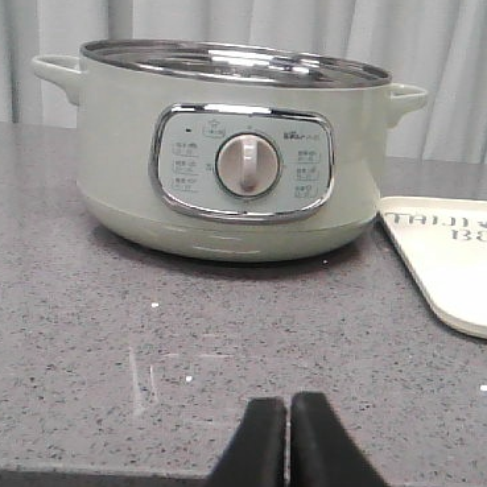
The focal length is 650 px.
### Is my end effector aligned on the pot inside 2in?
yes

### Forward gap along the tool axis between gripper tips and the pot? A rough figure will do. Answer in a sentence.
The remaining forward travel before the fingers are even with the pot is 12in.

